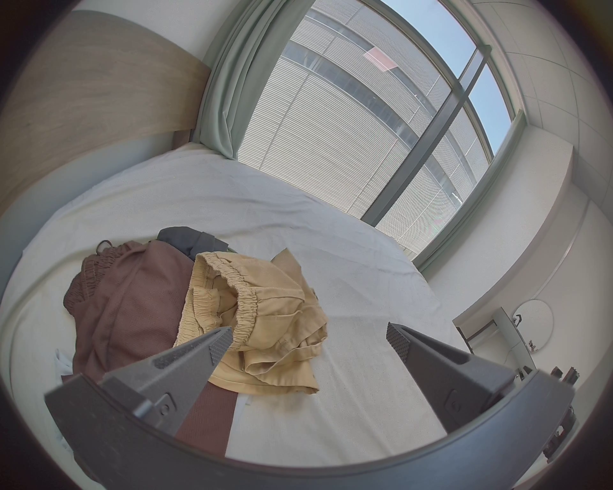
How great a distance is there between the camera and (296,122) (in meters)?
0.97

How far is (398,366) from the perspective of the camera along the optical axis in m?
0.37

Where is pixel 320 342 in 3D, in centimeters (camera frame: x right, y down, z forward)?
(2.5, 17.2, 26.7)

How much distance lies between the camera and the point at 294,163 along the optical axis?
3.786ft

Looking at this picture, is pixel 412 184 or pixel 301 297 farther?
pixel 412 184

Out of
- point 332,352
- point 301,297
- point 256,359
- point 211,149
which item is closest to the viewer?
point 256,359

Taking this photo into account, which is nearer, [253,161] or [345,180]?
[253,161]

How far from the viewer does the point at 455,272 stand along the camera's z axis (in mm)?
1512

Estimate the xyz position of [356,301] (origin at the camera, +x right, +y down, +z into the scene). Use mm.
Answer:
(165, 183, 513)

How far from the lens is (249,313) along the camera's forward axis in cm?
20.3

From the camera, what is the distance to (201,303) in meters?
0.22

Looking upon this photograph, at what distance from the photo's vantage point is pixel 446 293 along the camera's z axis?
1545 millimetres

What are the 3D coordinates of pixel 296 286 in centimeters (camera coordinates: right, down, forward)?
(-1.7, 7.4, 29.2)

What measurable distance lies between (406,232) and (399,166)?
734 millimetres

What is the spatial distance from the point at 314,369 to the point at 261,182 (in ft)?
2.89

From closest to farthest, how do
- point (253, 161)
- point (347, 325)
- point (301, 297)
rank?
point (301, 297) → point (347, 325) → point (253, 161)

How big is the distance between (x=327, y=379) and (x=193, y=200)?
0.60 meters

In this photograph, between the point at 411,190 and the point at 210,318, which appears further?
the point at 411,190

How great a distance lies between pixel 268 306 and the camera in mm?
221

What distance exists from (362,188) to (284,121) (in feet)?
2.79

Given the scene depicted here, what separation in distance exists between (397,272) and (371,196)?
2.710ft

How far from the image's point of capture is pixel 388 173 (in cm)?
133.9

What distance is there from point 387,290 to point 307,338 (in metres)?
0.54
